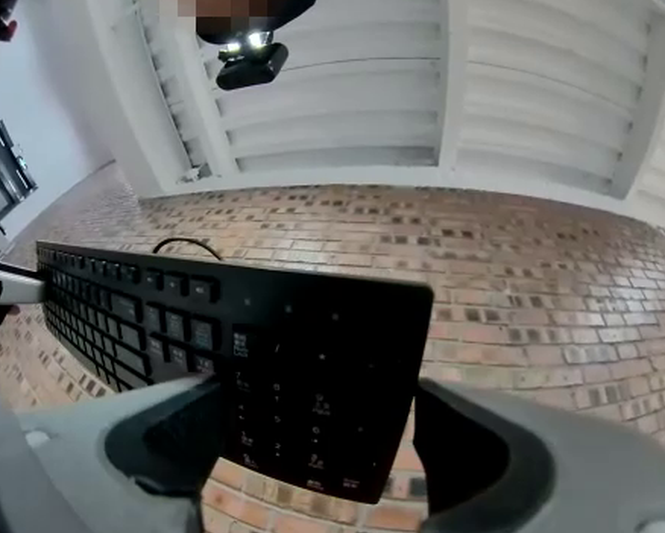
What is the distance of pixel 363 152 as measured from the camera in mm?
1482

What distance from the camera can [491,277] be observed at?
0.667m

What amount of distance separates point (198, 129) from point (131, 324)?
5.779 ft

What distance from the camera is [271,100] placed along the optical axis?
1299mm

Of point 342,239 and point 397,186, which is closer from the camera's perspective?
point 342,239

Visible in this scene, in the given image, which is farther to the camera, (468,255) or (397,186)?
(397,186)

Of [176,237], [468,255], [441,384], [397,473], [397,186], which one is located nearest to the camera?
[441,384]

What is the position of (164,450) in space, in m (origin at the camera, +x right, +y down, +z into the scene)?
(-0.050, 0.057, 0.048)

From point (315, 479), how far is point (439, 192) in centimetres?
120.3

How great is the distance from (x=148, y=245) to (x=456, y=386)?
1380 mm

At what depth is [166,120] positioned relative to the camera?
135.3 centimetres

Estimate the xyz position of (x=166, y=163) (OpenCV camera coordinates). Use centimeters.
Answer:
(-128.3, -81.1, 144.2)

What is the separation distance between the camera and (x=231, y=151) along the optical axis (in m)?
1.596

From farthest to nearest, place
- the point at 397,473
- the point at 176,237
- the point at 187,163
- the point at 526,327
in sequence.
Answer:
the point at 187,163, the point at 176,237, the point at 526,327, the point at 397,473

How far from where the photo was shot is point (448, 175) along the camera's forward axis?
3.889 ft

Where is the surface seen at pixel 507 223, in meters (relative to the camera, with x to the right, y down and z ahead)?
(0.745, -0.179, 0.844)

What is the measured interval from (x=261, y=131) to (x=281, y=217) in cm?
92.7

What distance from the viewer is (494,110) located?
1100mm

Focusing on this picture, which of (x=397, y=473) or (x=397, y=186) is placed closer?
(x=397, y=473)

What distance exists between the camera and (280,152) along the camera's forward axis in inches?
61.78

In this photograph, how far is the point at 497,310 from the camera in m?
0.583

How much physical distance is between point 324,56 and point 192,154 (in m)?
1.305

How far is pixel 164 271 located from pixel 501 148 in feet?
6.073
